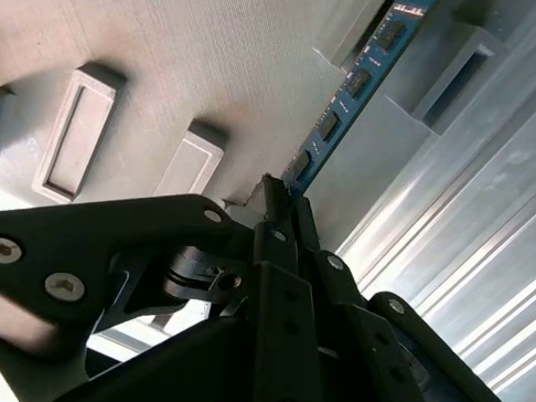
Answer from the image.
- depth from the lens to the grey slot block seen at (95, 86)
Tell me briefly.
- 16.6 cm.
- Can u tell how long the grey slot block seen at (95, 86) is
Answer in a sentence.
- I'd put the grey slot block seen at (95, 86) at 6.0 cm.
